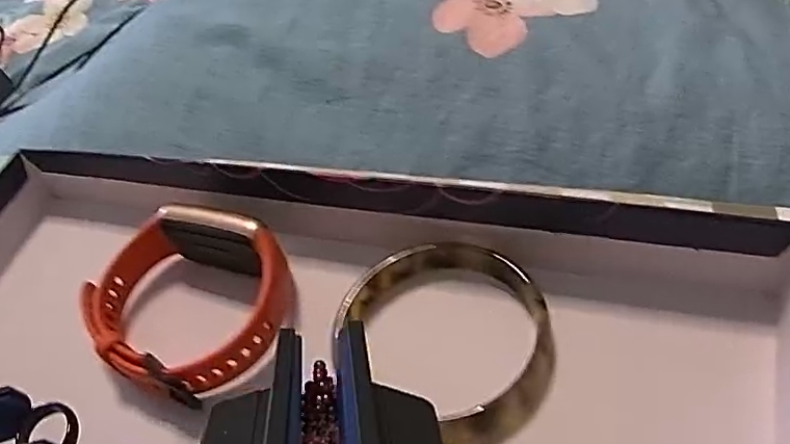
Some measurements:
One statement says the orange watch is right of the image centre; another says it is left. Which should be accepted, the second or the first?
the second
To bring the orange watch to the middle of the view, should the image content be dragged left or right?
right
